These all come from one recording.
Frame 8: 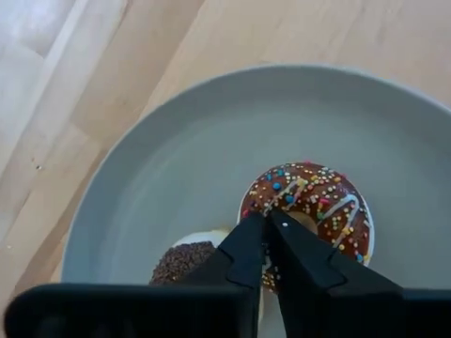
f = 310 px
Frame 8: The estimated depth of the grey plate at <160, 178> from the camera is 14.3cm.
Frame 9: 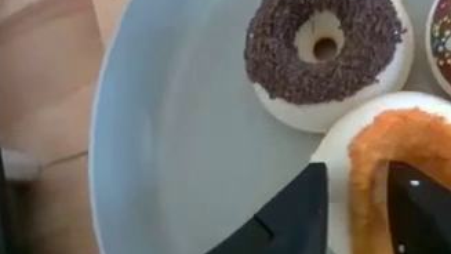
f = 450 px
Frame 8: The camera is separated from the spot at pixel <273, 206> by 11.0cm.
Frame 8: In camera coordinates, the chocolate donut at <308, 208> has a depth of 10.9cm.
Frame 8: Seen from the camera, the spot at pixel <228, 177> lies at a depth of 13.9cm.
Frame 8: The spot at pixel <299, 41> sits 14.3cm from the camera.
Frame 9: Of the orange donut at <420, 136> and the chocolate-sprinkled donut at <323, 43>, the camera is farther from the chocolate-sprinkled donut.
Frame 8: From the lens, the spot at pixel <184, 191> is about 14.3cm away.
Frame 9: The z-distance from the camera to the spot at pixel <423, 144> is 10.4cm.
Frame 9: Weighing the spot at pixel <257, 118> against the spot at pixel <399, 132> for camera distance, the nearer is the spot at pixel <399, 132>.
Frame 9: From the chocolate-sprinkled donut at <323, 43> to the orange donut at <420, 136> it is 4.5cm.
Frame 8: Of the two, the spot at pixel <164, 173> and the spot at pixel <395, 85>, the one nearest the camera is the spot at pixel <395, 85>.
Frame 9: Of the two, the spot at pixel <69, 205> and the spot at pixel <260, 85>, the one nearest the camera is the spot at pixel <260, 85>.
